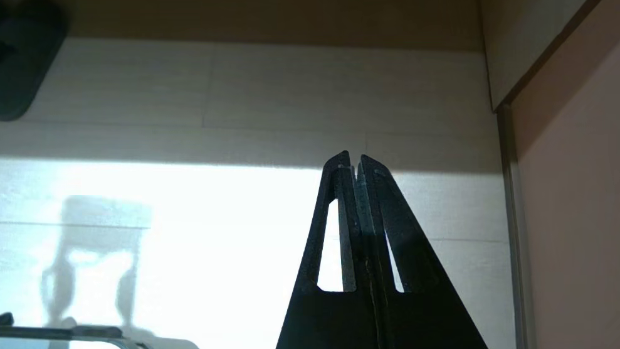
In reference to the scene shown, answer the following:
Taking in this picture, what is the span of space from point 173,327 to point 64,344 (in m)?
0.250

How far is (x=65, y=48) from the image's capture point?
0.826 metres

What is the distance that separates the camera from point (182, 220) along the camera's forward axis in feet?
2.324

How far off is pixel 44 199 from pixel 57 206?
2.8 centimetres

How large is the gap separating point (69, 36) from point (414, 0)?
71.1cm

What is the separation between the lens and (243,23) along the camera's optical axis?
84.2cm

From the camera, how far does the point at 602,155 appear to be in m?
0.479

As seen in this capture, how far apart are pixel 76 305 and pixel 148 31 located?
53.3cm

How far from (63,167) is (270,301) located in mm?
446

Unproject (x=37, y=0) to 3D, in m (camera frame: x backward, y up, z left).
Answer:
(-0.823, 0.343, 0.538)

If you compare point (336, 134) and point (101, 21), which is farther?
point (101, 21)

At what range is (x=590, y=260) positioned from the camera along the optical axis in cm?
49.4

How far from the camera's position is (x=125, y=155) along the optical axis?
2.457 feet

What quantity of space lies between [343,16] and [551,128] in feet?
1.525

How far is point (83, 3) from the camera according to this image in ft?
2.828

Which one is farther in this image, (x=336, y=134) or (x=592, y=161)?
(x=336, y=134)

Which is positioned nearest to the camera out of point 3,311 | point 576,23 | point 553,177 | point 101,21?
point 576,23

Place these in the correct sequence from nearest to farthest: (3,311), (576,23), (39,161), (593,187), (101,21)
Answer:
1. (593,187)
2. (576,23)
3. (3,311)
4. (39,161)
5. (101,21)

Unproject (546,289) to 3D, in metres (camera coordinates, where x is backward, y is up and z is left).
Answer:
(-0.584, -0.170, -0.351)

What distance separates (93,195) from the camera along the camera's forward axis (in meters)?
0.725

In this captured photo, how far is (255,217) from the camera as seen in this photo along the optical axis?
708 mm

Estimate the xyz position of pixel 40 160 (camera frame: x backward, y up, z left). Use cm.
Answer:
(-74.8, 2.5, 48.7)
